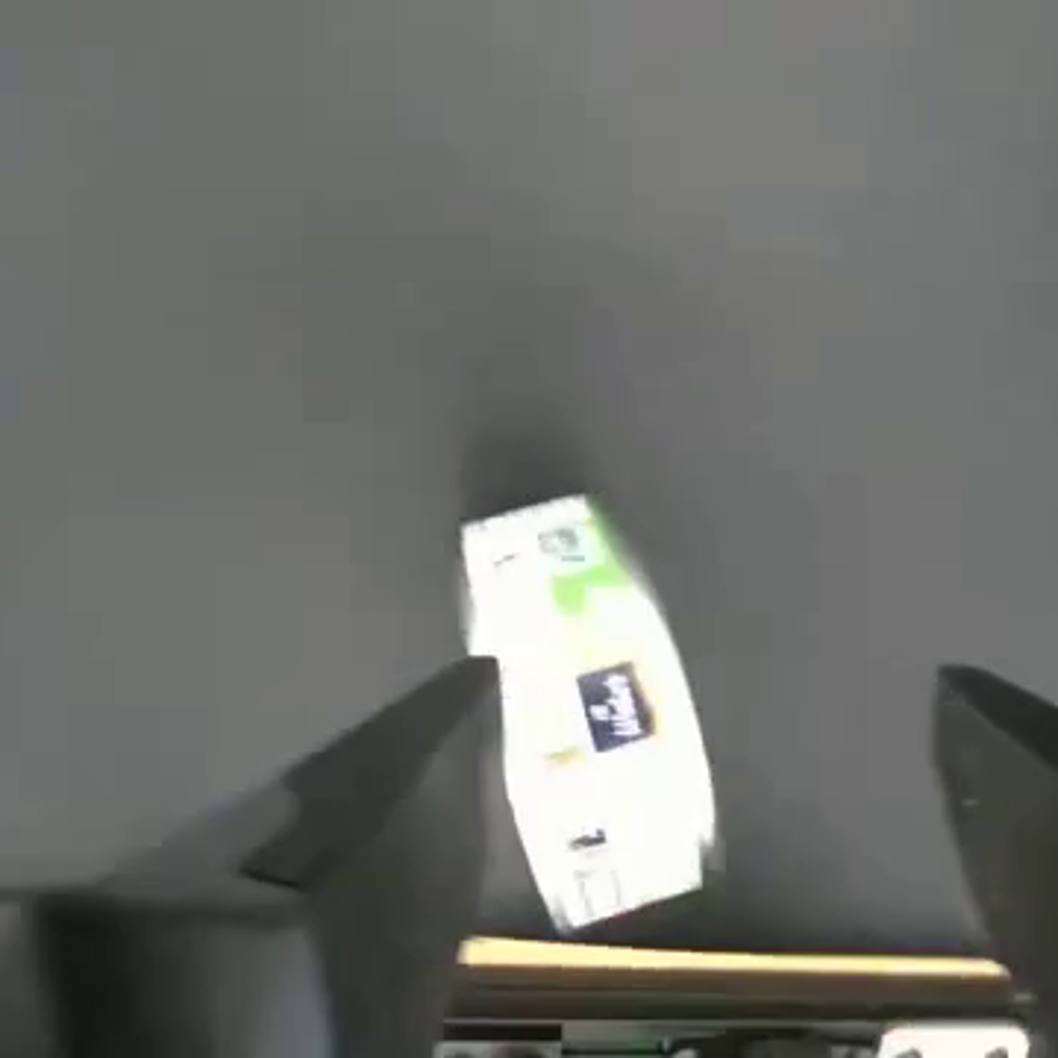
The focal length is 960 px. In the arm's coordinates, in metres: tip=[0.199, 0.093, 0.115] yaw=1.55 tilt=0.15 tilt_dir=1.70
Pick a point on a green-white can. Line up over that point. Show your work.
Green-white can: pixel (586, 715)
Spot straight below the gripper: (604, 444)
Gap right in the picture ≈ -0.013 m
Gap up in the picture ≈ -0.022 m
Picture right, in the arm's axes = (cos(yaw), sin(yaw)) = (cos(1.55), sin(1.55)) = (0.021, 1.000)
Picture up, in the arm's axes = (-sin(yaw), cos(yaw)) = (-1.000, 0.021)
Move = gap right · picture right + gap up · picture up = -0.013 · (0.021, 1.000) + (-0.022) · (-1.000, 0.021) = (0.022, -0.013) m
Goal = tip + move = (0.199, 0.093) + (0.022, -0.013) = (0.221, 0.080) m
Length of the move = √(0.022² + (-0.013)²) = 0.026 m
Lined up before moving (within 0.02 m)? 0.026 ≥ 0.02, so no
